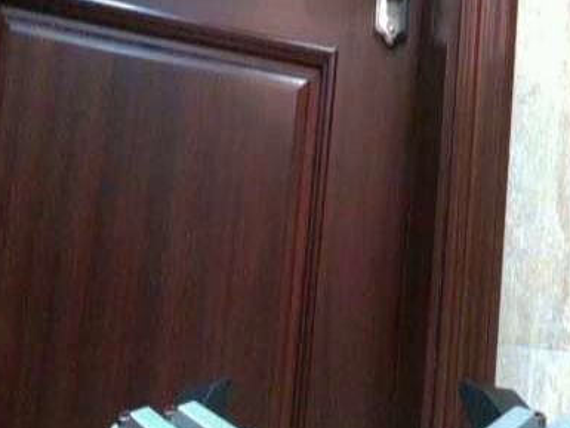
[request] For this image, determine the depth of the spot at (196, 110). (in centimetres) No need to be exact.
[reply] 61 centimetres.
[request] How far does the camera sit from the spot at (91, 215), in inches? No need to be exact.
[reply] 23 inches.
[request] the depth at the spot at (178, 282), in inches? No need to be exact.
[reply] 23 inches.
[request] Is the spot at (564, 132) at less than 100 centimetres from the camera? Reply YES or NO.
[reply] YES.
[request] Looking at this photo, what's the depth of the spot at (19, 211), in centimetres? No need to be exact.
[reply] 58 centimetres.
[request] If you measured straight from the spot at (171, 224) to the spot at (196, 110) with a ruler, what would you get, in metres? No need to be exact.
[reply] 0.11 metres.
